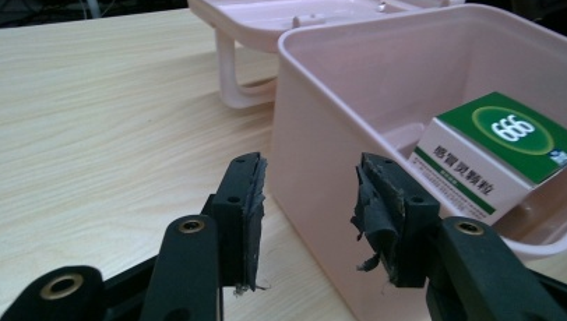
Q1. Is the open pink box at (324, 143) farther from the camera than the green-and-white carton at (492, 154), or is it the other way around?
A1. The green-and-white carton

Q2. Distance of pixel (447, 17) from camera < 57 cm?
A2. Yes

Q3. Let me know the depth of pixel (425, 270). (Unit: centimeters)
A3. Approximately 7.8 cm

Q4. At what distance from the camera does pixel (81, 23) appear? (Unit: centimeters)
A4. Approximately 41.5 cm

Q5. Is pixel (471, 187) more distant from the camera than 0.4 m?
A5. No

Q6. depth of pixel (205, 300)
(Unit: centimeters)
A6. Approximately 5.1 cm

